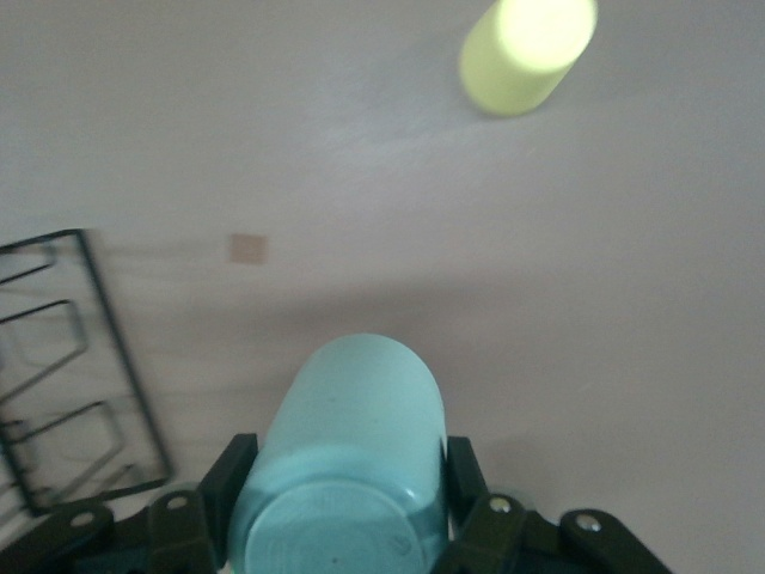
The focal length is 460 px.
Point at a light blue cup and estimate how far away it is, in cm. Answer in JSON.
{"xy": [341, 496], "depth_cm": 11.0}
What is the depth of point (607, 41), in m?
0.344
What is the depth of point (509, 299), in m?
0.377
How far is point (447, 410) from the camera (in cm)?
39.3
